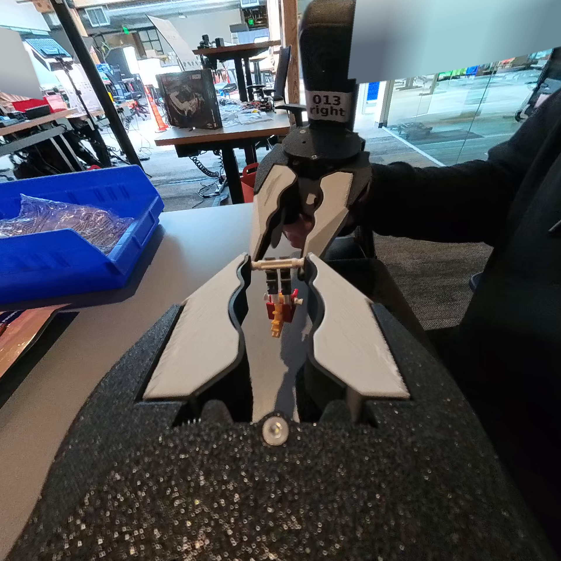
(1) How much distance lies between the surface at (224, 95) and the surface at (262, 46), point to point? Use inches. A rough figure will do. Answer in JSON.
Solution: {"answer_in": 139}
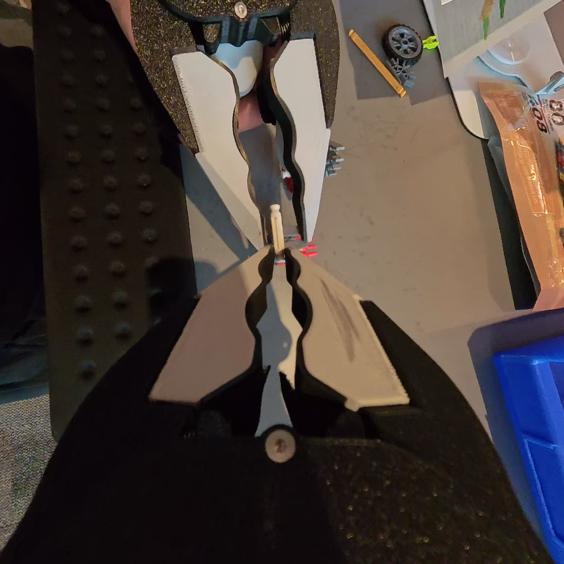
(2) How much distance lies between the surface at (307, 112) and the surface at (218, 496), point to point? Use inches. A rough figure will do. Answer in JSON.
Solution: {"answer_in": 6}
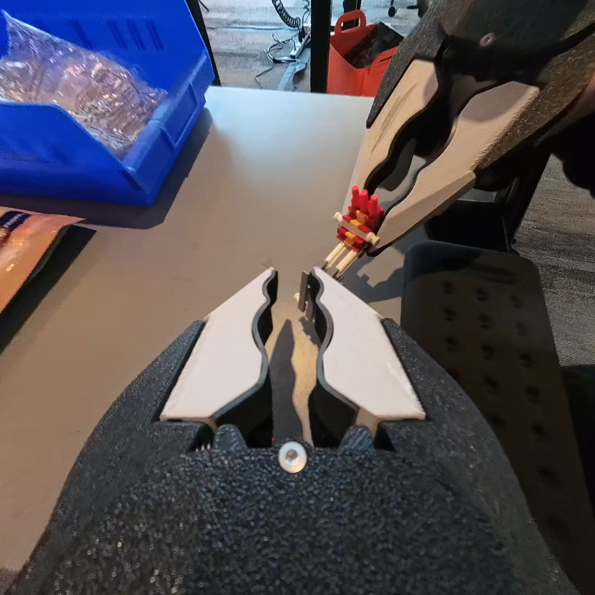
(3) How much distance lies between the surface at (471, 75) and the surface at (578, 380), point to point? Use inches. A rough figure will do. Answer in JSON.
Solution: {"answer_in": 11}
